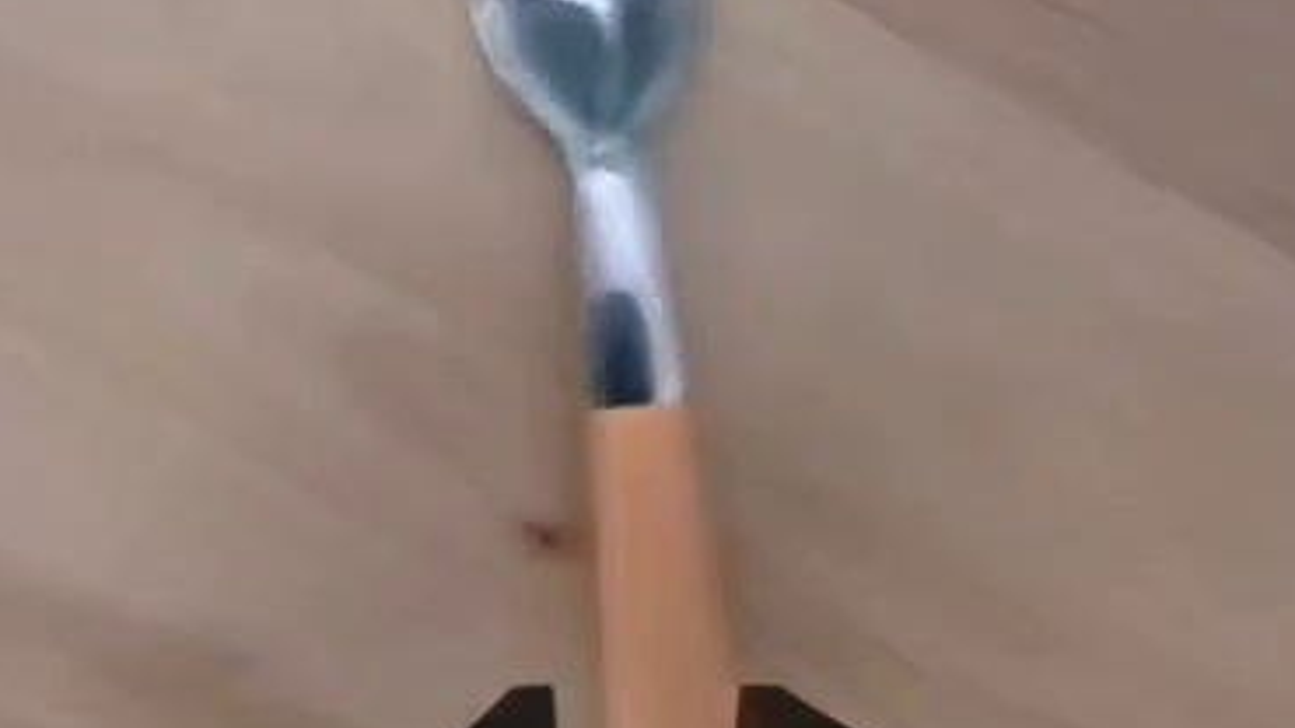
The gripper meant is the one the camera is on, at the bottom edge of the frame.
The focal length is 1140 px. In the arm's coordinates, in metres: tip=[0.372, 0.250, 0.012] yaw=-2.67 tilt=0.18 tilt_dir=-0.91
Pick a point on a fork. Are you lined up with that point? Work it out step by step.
Fork: pixel (635, 572)
Where the gripper would land: (647, 682)
Gap right in the image ≈ -0.002 m
Gap up in the image ≈ 0.012 m
Image right, in the arm's axes = (cos(yaw), sin(yaw)) = (cos(-2.67), sin(-2.67)) = (-0.891, -0.454)
Image up, in the arm's axes = (-sin(yaw), cos(yaw)) = (0.454, -0.891)
Move = gap right × image right + gap up × image up = -0.002 × (-0.891, -0.454) + 0.012 × (0.454, -0.891) = (0.007, -0.010) m
New position = tip + move = (0.372, 0.250) + (0.007, -0.010) = (0.379, 0.240) m
Distance to move = √(0.007² + (-0.010)²) = 0.012 m
Lined up (within 0.02 m)? 0.012 < 0.02, so yes
